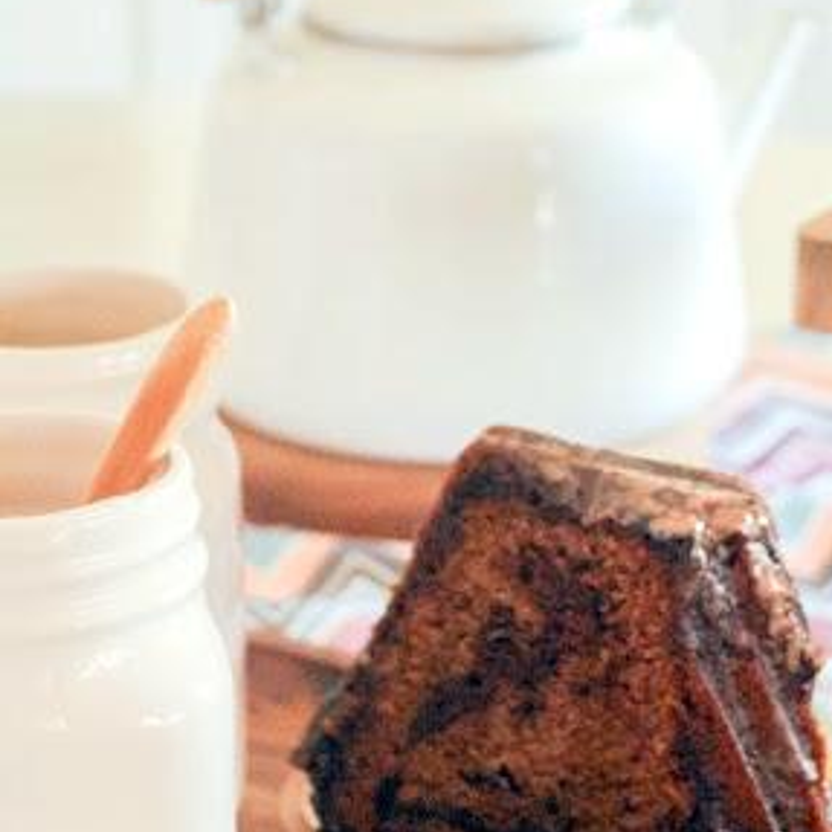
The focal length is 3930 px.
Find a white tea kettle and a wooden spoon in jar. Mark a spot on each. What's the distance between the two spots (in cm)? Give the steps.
White tea kettle: pixel (471, 117), depth ≈ 98.5 cm
Wooden spoon in jar: pixel (163, 401), depth ≈ 74.6 cm
Gap across the image ≈ 9.3 cm
Depth gap = 98.5 − 74.6 = 23.9 cm
Total distance = √(gap across the image² + depth gap²) = √(9.3² + 23.9²) = 25.6 cm
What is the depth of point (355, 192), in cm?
98.0
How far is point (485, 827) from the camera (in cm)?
83.9
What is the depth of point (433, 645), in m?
0.84
